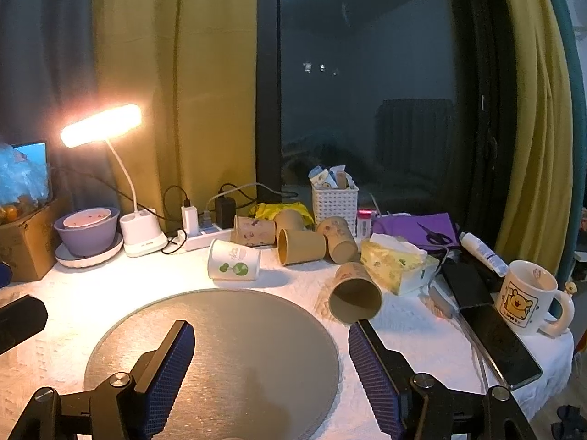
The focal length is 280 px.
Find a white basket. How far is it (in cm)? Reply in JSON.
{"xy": [329, 202], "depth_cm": 62.1}
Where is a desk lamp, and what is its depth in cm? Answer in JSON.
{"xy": [143, 235], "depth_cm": 61.9}
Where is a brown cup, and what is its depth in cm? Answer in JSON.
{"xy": [340, 241], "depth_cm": 51.7}
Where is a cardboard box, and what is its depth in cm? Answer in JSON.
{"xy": [31, 260], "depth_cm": 43.2}
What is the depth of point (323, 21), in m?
0.60
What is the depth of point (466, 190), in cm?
93.3
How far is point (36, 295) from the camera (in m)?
0.41
